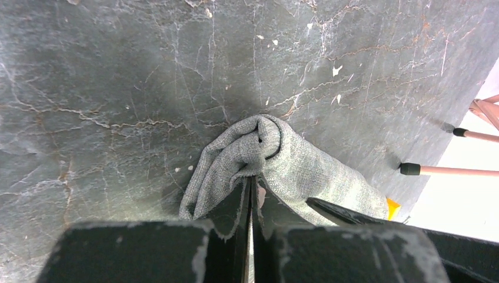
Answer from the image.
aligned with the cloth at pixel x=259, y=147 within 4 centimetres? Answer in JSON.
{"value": true}
